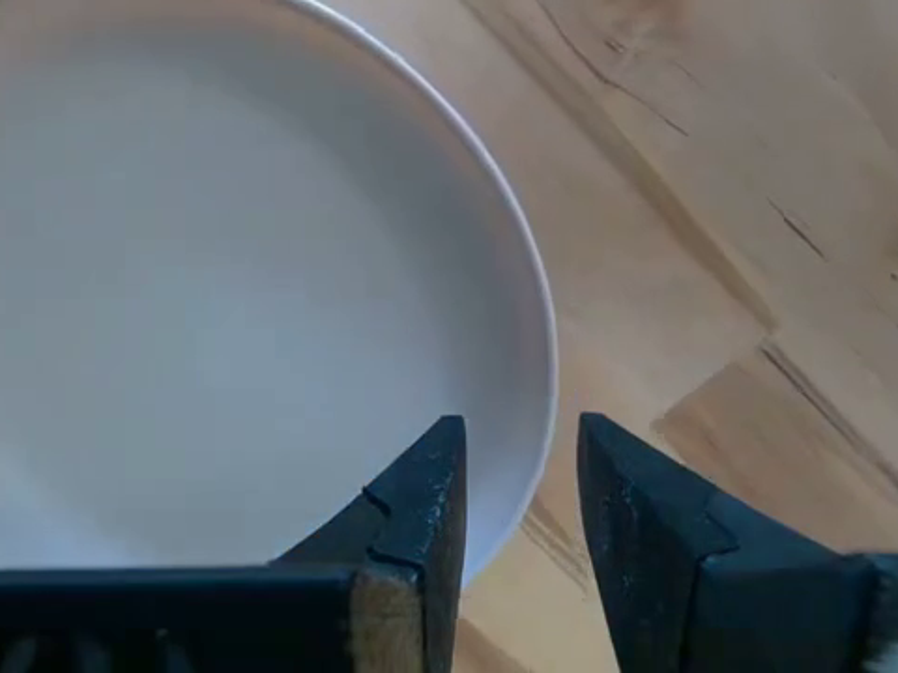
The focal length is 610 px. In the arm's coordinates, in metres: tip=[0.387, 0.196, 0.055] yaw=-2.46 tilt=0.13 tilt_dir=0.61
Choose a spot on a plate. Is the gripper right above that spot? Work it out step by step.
Plate: at (199, 268)
Where the gripper would land: (533, 340)
Gap right in the picture ≈ -0.090 m
Gap up in the picture ≈ 0.018 m
Picture right, in the arm's axes = (cos(yaw), sin(yaw)) = (cos(-2.46), sin(-2.46)) = (-0.777, -0.630)
Picture up, in the arm's axes = (-sin(yaw), cos(yaw)) = (0.630, -0.777)
Move = gap right × picture right + gap up × picture up = -0.090 × (-0.777, -0.630) + 0.018 × (0.630, -0.777) = (0.081, 0.043) m
New position = tip + move = (0.387, 0.196) + (0.081, 0.043) = (0.468, 0.239) m
Distance to move = √(0.081² + 0.043²) = 0.092 m
Lined up (within 0.02 m)? 0.092 ≥ 0.02, so no
